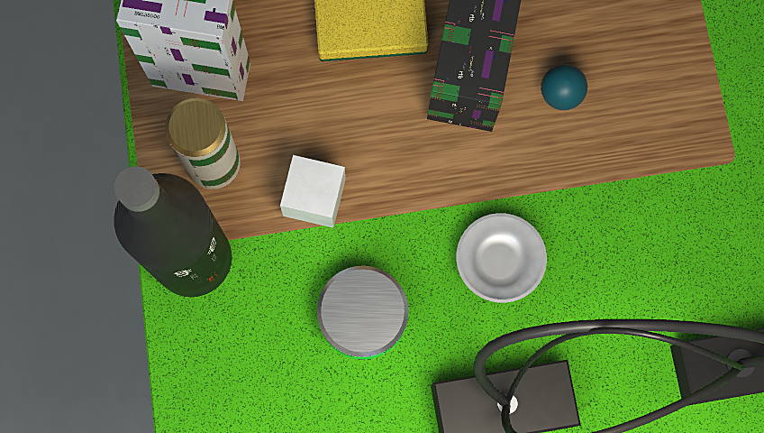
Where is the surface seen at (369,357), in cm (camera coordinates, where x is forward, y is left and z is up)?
(115.7, 1.1, -13.1)

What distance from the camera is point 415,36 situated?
1.215 meters

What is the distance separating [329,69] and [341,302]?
23.9 cm

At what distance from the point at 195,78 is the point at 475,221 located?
0.972 ft

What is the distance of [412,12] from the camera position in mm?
1220

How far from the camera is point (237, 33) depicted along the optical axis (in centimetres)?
112.4

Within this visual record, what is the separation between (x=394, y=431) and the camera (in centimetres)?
116.3

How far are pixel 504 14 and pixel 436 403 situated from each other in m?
0.361

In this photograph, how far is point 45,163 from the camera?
2.184 m

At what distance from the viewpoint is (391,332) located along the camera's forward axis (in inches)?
45.15

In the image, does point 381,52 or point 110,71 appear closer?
point 381,52

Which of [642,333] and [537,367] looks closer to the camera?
[642,333]

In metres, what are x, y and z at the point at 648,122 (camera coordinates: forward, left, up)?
(1.227, -0.262, 0.093)

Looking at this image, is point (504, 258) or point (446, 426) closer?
point (446, 426)

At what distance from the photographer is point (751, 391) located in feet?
3.719

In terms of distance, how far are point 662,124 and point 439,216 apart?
0.786 feet

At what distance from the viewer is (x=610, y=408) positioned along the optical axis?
1170 mm
